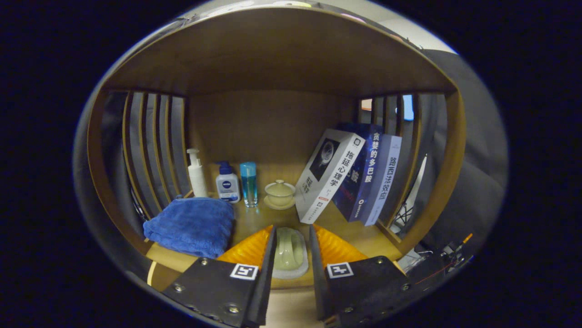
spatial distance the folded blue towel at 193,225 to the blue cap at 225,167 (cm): 19.6
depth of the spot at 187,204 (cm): 26.6
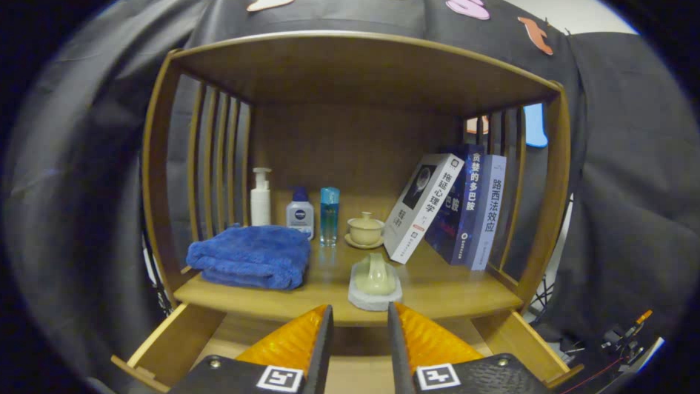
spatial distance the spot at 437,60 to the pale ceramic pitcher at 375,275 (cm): 34.0
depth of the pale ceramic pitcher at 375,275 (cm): 30.2
